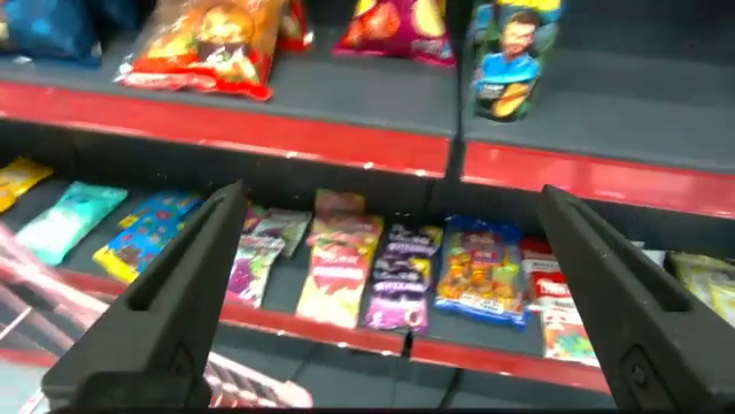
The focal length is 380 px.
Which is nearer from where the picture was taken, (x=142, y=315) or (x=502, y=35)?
(x=142, y=315)

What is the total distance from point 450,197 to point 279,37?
1.505 ft

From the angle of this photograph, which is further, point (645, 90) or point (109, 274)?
point (109, 274)

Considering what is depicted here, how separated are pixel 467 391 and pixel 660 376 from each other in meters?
1.023

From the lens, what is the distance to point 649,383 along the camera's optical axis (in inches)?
2.93

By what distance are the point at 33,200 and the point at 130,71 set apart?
65.9cm

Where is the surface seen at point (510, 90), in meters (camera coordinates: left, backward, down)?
(-0.143, -0.373, -0.125)

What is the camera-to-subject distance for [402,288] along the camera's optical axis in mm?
706

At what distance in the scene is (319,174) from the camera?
0.812m

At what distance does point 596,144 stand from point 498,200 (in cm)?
41.9

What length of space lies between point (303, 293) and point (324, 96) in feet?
1.314

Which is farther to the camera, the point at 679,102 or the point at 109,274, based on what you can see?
the point at 109,274

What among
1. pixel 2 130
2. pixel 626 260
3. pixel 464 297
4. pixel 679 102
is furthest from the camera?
pixel 2 130

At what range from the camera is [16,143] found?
2.906ft

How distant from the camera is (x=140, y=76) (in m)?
0.429

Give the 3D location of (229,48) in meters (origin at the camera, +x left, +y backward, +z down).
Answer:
(0.154, -0.408, -0.183)

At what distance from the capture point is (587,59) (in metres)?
0.548

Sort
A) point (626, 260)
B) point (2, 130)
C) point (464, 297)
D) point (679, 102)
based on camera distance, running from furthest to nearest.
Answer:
point (2, 130)
point (464, 297)
point (679, 102)
point (626, 260)

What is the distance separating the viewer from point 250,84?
40.9 cm

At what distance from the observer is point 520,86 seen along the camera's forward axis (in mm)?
370

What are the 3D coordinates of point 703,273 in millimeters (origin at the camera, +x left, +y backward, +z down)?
(-690, -763, 119)

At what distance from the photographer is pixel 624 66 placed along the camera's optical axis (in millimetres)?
535

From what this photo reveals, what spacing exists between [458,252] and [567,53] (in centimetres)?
39.0
